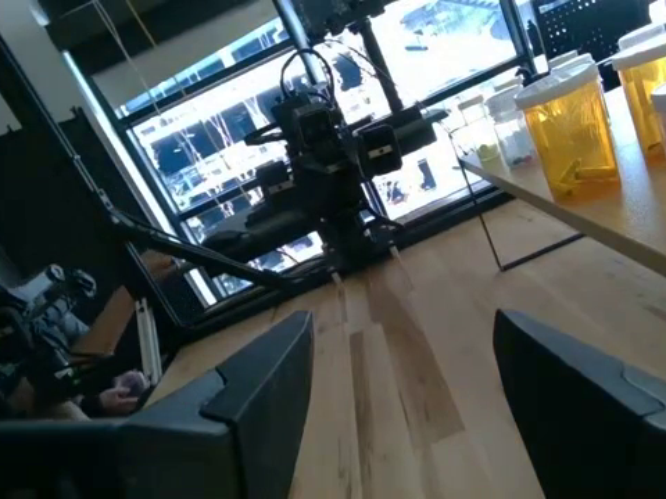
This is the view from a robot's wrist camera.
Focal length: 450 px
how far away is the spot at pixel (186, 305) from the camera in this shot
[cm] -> 84.6 centimeters
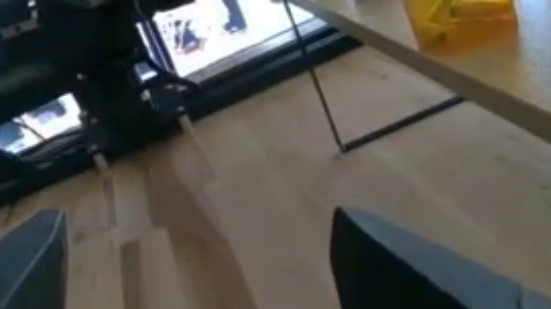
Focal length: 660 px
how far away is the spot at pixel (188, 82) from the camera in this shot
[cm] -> 76.1 centimeters
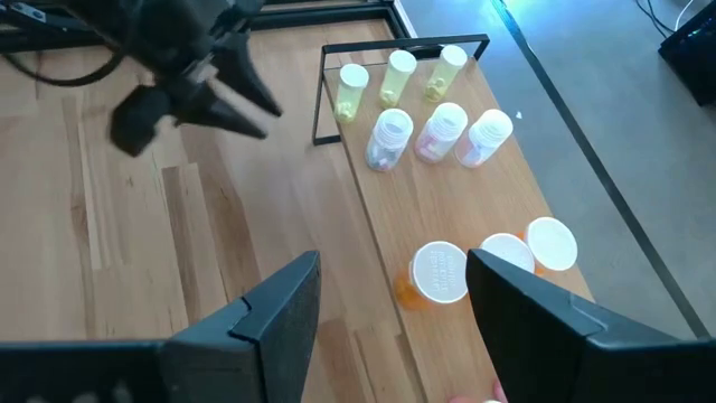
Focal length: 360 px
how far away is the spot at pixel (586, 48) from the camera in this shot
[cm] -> 215.6 centimeters
